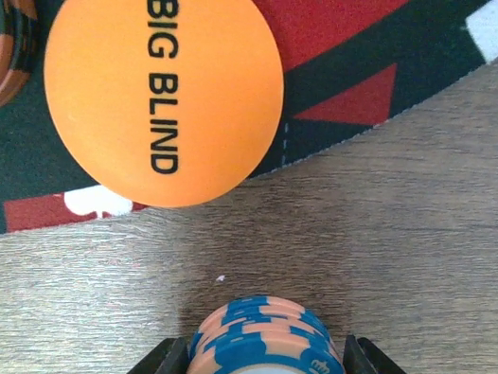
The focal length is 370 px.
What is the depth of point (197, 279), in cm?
9.5
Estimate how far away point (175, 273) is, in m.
0.094
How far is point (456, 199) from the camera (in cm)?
9.1
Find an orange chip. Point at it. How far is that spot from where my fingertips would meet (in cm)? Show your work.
Where the fingertips would meet: pixel (265, 360), depth ≈ 9.5 cm
Orange chip: pixel (165, 89), depth ≈ 7.5 cm
Ahead = object depth − fingertip depth = 7.5 − 9.5 = -2.0 cm
Right of the fingertips ≈ -2.1 cm
Down from the fingertips ≈ -6.3 cm
Distance = √(ahead² + right² + down²) = √((-2.0)² + (-2.1)² + (-6.3)²) = 6.9 cm
